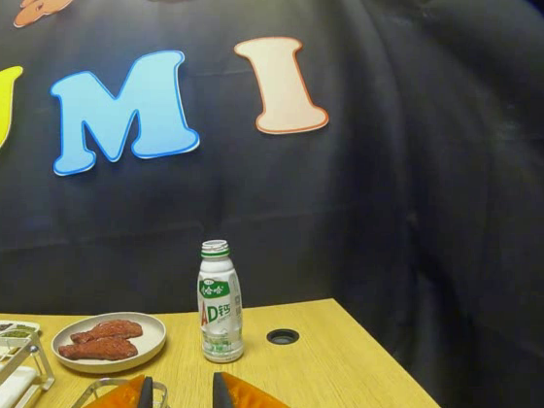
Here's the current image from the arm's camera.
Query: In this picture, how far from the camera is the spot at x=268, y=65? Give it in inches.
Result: 27.4 inches.
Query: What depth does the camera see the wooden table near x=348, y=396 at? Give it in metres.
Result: 0.308 metres.
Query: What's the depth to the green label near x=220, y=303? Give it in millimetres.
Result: 401 millimetres.
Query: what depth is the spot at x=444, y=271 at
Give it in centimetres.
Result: 63.9 centimetres.
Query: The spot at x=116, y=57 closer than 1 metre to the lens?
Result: Yes.
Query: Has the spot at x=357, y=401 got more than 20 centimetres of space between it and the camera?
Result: Yes.
